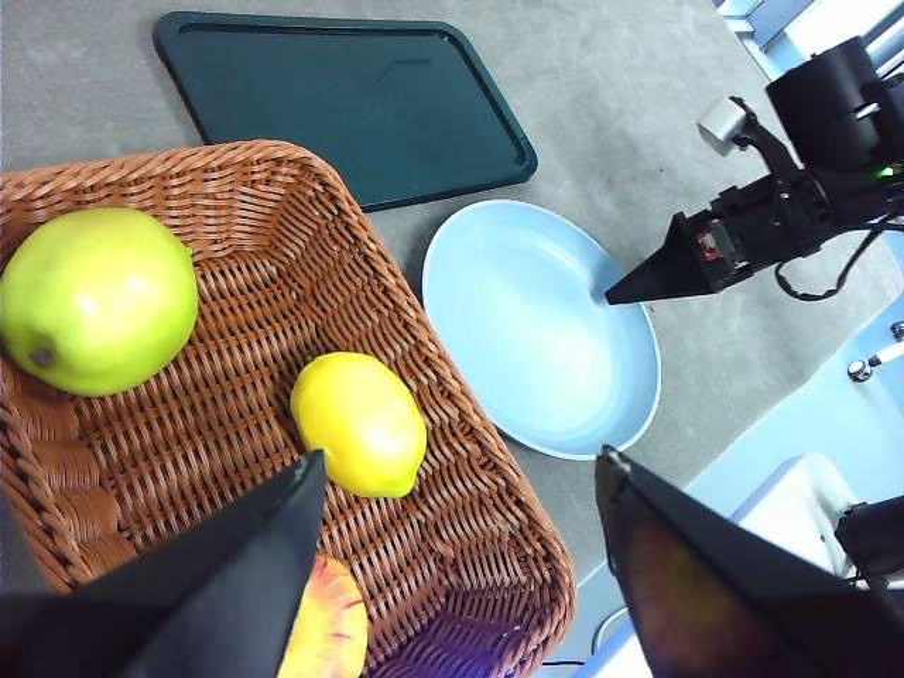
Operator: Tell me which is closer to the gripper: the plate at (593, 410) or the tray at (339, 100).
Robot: the plate
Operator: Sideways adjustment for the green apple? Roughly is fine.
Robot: left 6 inches
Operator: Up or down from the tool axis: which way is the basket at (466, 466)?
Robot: down
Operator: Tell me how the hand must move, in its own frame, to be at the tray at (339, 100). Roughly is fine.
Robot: left 4 inches, up 3 inches, forward 15 inches
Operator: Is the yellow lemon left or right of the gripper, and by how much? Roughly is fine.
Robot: left 2 inches
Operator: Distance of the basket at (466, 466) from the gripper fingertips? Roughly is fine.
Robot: 8 inches
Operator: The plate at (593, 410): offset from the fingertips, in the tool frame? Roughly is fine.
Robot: right 4 inches, down 5 inches, forward 12 inches
